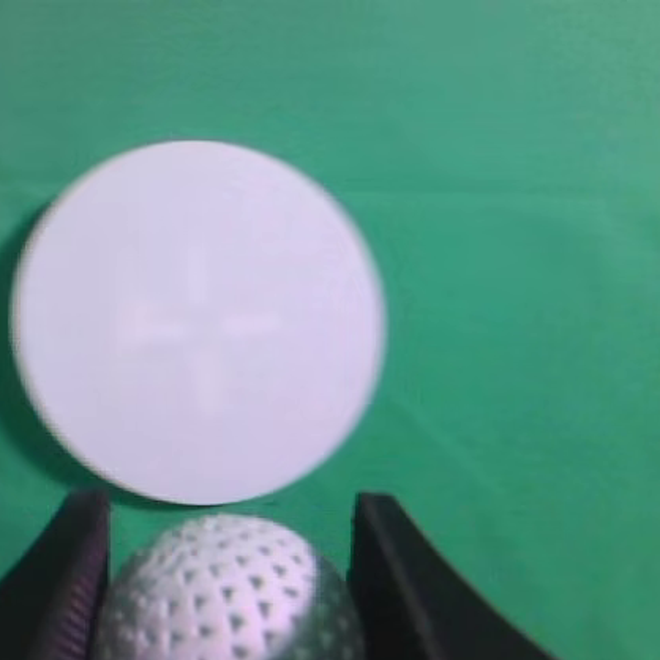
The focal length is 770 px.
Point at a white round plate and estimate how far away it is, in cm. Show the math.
Position in the image: (199, 300)
Opposite edges: (13, 322), (384, 322)
Size in the image = 384 - 13 = 371 px
Physical size: about 12.3 cm
Distance from the camera = focal length * physical size / size in the image = 770 * 12.3 / 371 = 25.5 cm
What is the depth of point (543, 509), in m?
0.261
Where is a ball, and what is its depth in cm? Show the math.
Position in the image: (228, 654)
Opposite edges: (97, 636), (362, 636)
Size in the image = 362 - 97 = 265 px
Physical size: about 3.5 cm
Distance from the camera = focal length * physical size / size in the image = 770 * 3.5 / 265 = 10.2 cm
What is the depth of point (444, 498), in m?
0.264
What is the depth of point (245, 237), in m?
0.256
